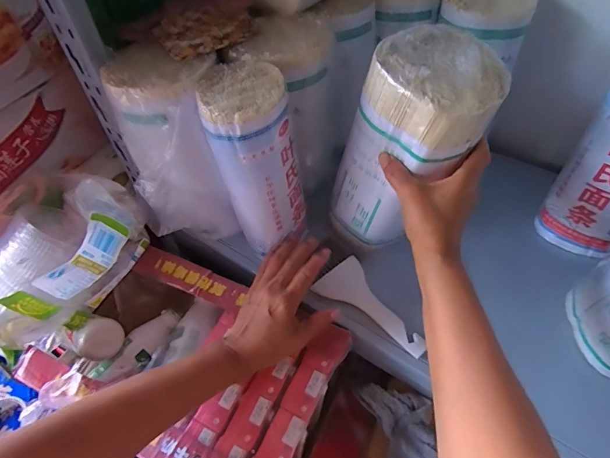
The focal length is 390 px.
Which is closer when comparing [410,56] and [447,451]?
[447,451]

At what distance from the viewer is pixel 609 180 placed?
0.417 m

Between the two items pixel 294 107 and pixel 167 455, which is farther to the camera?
pixel 294 107

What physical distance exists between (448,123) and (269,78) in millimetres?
169

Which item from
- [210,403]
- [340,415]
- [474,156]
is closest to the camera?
[474,156]

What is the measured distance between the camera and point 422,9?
503 millimetres

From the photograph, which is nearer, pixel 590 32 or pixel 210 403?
pixel 210 403

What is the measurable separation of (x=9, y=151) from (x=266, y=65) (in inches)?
13.54

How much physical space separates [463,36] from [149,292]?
49.0 centimetres

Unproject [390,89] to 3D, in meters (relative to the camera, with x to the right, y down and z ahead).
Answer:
(0.074, -0.122, 0.341)

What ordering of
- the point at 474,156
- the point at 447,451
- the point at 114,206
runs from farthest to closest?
1. the point at 114,206
2. the point at 474,156
3. the point at 447,451

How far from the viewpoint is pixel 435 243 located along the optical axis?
0.344 m

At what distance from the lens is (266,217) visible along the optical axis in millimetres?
444

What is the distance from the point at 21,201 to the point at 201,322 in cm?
25.7

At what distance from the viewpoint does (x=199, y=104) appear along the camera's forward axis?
356 mm

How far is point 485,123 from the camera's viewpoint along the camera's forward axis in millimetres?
344

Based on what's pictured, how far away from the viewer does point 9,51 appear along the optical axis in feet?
1.434

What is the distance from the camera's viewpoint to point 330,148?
52.1cm

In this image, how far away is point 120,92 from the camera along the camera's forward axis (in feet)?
1.192

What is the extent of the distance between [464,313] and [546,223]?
30.0 centimetres

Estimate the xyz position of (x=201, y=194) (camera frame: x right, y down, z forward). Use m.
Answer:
(-0.114, -0.038, 0.431)

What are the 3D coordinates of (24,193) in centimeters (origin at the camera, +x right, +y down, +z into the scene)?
(-33.2, -4.2, 46.4)

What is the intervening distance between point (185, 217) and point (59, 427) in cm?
22.5
